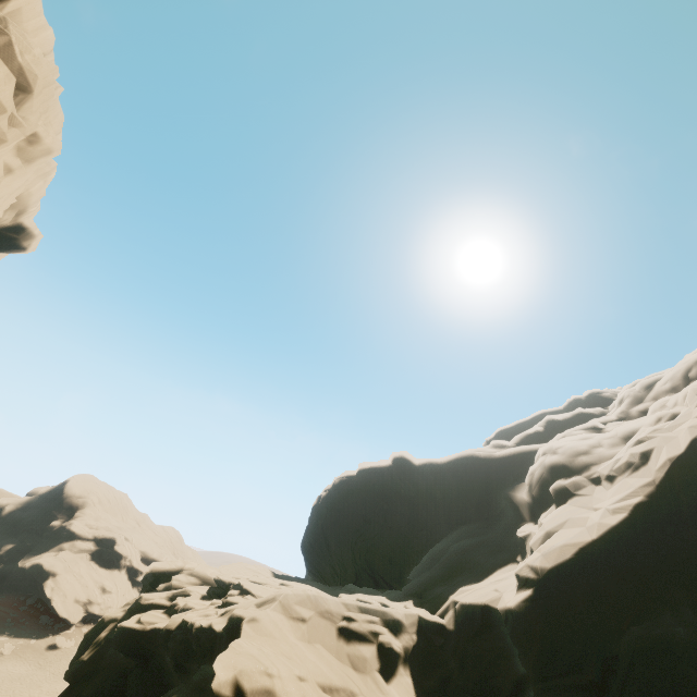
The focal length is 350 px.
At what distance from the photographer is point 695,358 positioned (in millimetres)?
27453

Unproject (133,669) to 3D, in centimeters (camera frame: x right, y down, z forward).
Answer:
(-1020, 1521, 1653)

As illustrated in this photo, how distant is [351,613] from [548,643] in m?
7.26

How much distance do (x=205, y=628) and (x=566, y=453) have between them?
2287 cm

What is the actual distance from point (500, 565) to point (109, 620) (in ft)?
72.8

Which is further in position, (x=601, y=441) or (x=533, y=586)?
(x=601, y=441)

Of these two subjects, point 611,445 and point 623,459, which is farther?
point 611,445

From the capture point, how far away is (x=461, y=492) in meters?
30.0

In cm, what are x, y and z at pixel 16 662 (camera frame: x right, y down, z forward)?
(-4065, 3851, 4272)

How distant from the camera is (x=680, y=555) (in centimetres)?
1370

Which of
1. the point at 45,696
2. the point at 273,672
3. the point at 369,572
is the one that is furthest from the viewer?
the point at 45,696

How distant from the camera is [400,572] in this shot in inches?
1187

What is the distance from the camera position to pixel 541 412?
1778 inches

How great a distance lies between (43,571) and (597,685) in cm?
7542

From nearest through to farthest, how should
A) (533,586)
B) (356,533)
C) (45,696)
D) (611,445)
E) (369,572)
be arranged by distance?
(533,586)
(611,445)
(369,572)
(356,533)
(45,696)

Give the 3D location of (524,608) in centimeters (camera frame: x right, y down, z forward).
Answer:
(678, 1001, 1343)

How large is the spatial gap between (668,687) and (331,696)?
386 inches

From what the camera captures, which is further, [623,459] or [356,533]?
[356,533]

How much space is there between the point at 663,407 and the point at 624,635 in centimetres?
1804

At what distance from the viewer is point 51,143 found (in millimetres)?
23000

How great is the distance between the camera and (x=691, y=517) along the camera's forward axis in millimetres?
14352

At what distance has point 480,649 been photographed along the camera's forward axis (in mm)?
14258

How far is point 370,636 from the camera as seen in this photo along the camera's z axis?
1409 cm
